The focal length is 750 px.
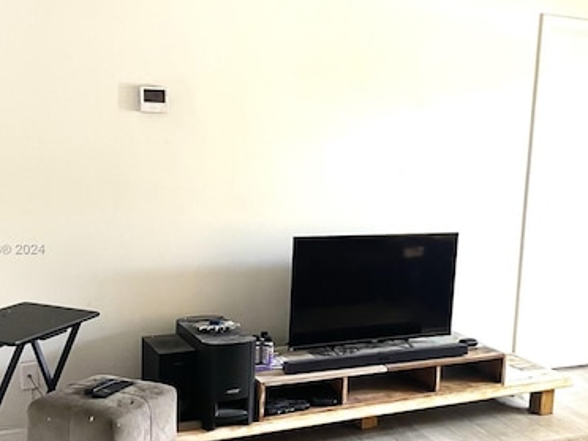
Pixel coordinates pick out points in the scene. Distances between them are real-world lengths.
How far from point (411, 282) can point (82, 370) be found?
1.60 meters

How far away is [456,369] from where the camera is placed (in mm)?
3990

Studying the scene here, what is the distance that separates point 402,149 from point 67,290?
181 cm

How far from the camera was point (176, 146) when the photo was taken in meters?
3.52

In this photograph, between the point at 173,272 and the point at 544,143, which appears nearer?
the point at 173,272

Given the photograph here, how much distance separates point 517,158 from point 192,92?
1926 mm

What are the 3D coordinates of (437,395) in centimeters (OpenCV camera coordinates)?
(70, 85, 360)

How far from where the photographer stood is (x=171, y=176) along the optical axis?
3.52 meters

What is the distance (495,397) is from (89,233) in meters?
2.18

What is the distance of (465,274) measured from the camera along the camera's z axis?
13.8ft

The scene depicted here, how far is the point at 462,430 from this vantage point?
3.66m

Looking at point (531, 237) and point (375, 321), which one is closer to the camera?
point (375, 321)

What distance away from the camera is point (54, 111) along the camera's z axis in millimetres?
3309

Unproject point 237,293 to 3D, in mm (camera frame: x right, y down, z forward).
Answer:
(-271, 356, 3701)

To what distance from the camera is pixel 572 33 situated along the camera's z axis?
438 cm

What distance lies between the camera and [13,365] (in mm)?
2814

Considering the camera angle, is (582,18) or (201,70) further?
(582,18)

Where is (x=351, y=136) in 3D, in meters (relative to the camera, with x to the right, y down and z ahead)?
(0.30, -0.43, 3.86)

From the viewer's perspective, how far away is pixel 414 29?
3.93 metres

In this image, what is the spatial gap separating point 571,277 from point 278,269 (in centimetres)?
199

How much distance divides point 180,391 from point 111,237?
0.76 metres
